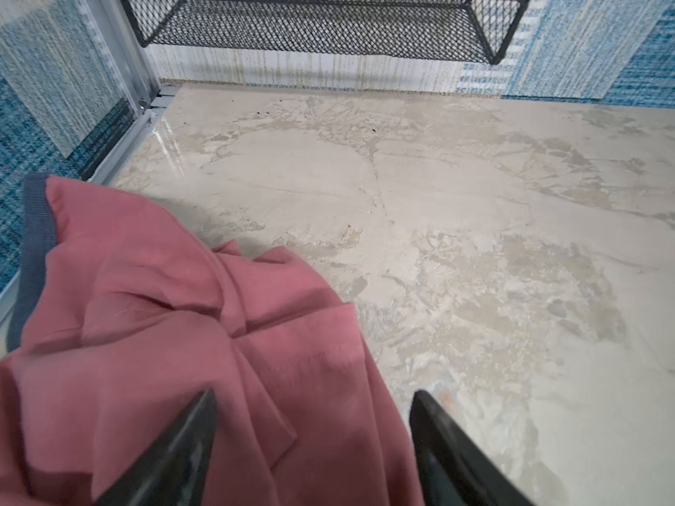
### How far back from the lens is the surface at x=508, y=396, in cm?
It's 18.1cm away.

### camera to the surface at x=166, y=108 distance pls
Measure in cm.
It's 33.1cm away.

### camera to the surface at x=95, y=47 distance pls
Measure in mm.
Estimated at 316mm.

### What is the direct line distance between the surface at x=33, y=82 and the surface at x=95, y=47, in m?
It comes to 0.105m.

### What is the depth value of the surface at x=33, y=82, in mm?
It's 248mm away.

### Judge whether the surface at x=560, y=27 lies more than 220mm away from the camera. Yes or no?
yes

